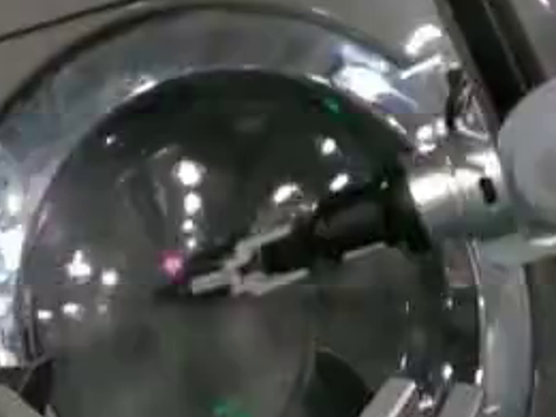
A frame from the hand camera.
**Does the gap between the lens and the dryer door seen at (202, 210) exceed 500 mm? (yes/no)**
Yes.

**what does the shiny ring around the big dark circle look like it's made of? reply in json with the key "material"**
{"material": "metal or chrome-coated plastic"}

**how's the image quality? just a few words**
blurry, with lots of bright glare

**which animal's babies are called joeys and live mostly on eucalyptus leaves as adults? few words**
the koala

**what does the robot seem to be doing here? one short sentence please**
a robot arm seems to be reaching its gripper toward a round, shiny dark surface.

